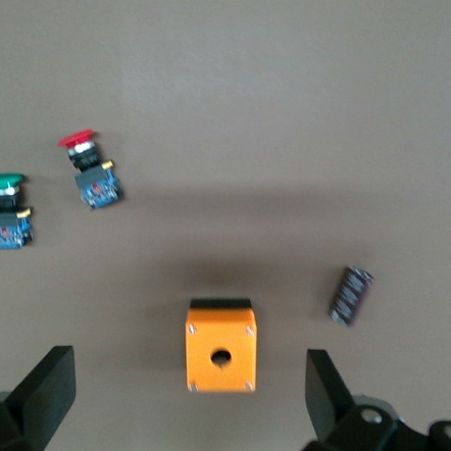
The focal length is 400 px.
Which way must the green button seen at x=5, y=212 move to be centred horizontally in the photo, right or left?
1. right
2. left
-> 1.
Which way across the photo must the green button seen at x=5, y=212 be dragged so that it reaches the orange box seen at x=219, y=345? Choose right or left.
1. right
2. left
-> 1.
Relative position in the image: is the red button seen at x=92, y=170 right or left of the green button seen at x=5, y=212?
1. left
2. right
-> 2.
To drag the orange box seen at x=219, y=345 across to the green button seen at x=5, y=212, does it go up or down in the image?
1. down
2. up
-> 2.
